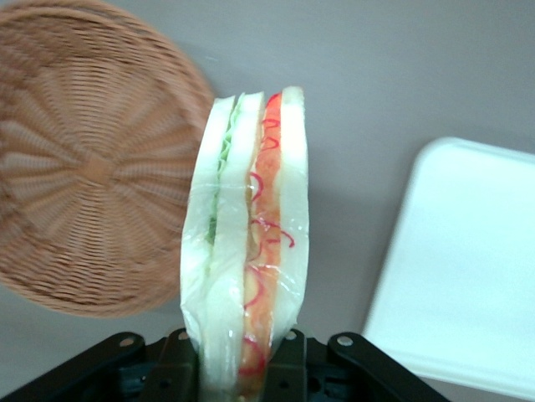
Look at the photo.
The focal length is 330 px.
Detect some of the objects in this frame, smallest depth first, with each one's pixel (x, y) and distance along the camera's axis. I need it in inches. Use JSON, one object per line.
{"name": "brown wicker basket", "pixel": [103, 119], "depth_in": 12.8}
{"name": "white plastic tray", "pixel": [454, 301], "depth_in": 14.2}

